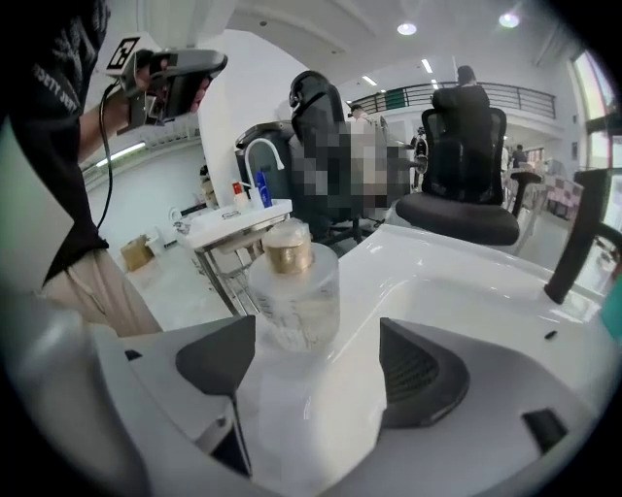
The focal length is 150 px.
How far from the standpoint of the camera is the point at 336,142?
62.6 cm

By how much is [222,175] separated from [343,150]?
42.68 inches

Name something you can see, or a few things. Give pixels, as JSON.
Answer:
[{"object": "bottle", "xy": [294, 290]}]

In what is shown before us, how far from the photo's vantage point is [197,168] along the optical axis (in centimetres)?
320.6

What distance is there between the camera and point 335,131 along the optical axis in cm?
58.2

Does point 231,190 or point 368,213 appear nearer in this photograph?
point 368,213

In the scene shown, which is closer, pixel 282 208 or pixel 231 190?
pixel 282 208

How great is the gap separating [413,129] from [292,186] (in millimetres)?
5790

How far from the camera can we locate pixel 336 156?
0.687 metres

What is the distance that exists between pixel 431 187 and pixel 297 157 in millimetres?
959

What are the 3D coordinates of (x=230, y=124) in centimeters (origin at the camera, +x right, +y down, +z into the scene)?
(-74.0, -110.0, 99.0)

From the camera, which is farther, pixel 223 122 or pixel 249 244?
pixel 223 122

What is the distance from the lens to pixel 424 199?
62.4 cm

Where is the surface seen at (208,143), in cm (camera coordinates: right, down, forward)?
(-88.5, -87.8, 93.1)

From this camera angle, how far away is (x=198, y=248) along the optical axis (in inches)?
20.44

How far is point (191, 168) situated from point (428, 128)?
4.989m

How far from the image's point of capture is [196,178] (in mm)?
3278

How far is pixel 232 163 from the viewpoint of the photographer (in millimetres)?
1136
